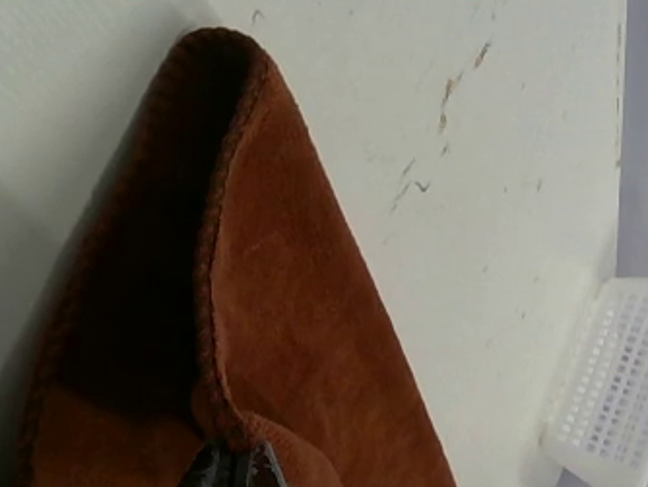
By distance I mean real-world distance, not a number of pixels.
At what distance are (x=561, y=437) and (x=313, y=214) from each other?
1.993 ft

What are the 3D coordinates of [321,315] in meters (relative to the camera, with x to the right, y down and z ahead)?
(-0.001, 0.025, 0.258)

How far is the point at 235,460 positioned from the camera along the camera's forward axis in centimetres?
12.3

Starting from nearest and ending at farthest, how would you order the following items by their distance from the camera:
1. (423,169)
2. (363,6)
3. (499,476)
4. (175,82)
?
(175,82)
(363,6)
(423,169)
(499,476)

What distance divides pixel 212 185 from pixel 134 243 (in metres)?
0.023

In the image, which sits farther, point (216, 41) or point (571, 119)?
point (571, 119)

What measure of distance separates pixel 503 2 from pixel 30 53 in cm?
25.7

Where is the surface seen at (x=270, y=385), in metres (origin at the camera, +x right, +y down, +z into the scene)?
(-0.017, 0.046, 0.242)

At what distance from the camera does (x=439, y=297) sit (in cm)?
38.7

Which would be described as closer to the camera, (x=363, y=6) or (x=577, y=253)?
(x=363, y=6)

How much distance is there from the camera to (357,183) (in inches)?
10.96

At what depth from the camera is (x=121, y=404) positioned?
0.184m

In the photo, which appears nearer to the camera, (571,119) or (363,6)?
(363,6)

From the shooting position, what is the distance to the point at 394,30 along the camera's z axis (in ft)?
0.891

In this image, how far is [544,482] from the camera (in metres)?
0.872

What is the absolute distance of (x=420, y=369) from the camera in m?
0.393

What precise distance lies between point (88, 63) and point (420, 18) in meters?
0.158

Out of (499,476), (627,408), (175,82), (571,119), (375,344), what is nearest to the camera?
(175,82)

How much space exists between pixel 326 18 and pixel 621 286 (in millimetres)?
636

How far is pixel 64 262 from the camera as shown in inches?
6.54

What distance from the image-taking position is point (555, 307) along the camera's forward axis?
0.639m

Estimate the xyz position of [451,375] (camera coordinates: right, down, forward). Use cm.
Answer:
(7.4, 7.7, 44.1)

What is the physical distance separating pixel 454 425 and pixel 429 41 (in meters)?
0.269
